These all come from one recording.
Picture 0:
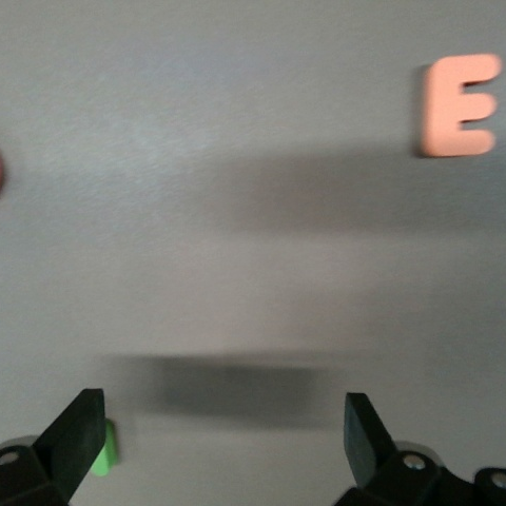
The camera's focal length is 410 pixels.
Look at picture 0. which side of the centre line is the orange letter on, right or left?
right
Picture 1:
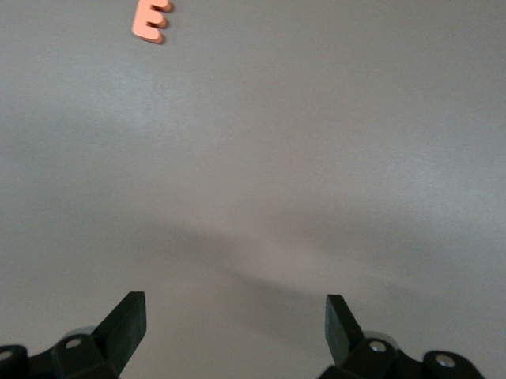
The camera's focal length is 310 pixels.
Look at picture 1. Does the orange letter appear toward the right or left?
left
